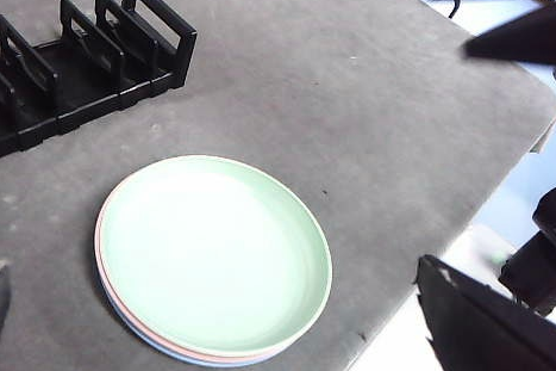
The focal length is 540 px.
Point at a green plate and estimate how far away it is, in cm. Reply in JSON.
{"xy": [214, 254], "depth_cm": 49.6}
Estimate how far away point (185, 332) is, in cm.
43.8
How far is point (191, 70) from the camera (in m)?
0.68
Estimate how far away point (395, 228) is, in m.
0.59
